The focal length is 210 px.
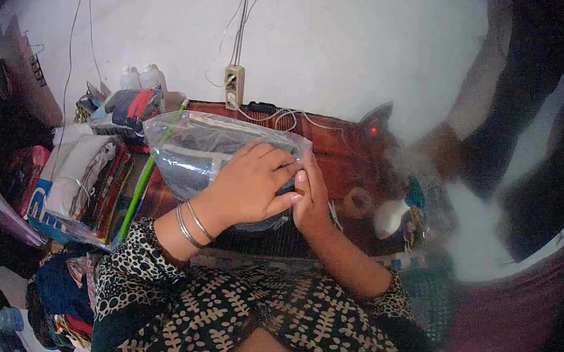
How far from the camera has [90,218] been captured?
0.361 meters

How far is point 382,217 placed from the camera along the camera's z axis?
577mm

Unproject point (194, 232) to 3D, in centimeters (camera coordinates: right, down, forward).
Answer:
(-11.0, 7.1, 24.1)

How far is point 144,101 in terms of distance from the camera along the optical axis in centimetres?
54.3

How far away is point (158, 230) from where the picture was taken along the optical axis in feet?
0.790

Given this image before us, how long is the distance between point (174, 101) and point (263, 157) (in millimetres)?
729

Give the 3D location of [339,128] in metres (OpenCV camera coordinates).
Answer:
(0.251, -0.207, 0.867)

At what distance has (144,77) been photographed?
2.102 feet

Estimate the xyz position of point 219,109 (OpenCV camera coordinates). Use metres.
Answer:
(-0.257, -0.283, 0.809)

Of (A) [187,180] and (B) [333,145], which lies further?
(B) [333,145]

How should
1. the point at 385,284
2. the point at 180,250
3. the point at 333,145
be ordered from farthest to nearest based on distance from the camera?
the point at 333,145 → the point at 385,284 → the point at 180,250

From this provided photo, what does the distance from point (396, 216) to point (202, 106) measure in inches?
33.43

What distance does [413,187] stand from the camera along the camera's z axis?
59.4 cm

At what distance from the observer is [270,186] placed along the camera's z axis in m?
0.265

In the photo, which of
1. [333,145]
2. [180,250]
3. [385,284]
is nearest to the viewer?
[180,250]

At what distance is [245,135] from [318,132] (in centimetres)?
53.9

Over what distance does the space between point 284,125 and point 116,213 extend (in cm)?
69.1

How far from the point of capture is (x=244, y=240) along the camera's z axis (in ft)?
1.717

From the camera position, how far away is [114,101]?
1.613 feet

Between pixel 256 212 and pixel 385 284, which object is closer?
pixel 256 212

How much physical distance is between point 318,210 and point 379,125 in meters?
0.643

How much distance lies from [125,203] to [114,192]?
2.94 inches
